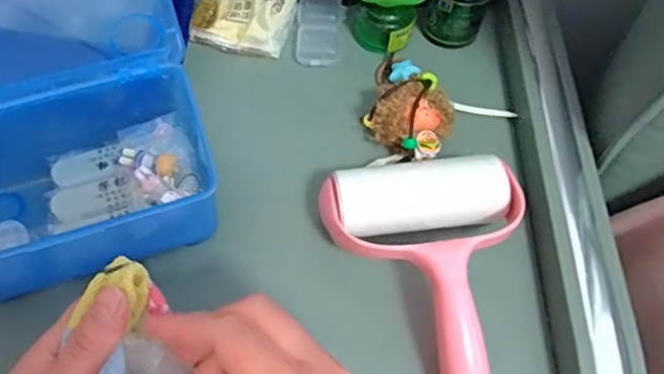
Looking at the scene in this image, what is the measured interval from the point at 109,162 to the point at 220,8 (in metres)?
0.165

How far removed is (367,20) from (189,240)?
0.710 ft

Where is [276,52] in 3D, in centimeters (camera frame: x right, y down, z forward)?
(-4.4, -10.3, 43.6)

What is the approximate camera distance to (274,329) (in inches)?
9.84

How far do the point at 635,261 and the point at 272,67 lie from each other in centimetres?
27.8

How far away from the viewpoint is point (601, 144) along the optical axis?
38.6 cm

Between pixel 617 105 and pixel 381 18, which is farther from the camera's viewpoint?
pixel 381 18

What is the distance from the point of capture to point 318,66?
0.431m

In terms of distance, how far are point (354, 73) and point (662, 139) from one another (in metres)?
0.201

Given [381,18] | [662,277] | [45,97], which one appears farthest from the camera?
[381,18]

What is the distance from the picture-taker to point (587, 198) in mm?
373

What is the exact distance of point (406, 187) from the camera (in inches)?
13.88

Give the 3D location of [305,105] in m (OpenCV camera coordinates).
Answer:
(-0.021, -0.060, 0.419)

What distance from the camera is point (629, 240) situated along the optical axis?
1.280 ft

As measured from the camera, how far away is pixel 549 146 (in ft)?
1.282

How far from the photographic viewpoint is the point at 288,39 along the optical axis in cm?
44.6

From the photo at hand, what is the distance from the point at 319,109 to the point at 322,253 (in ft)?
0.364

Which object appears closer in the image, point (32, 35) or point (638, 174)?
point (32, 35)

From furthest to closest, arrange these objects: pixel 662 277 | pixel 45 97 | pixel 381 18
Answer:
1. pixel 381 18
2. pixel 662 277
3. pixel 45 97

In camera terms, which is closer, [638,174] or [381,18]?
[638,174]

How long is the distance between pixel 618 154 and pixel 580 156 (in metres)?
0.021

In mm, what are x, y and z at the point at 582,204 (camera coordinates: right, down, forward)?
(154, 10, 373)

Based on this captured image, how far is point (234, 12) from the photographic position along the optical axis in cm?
44.2
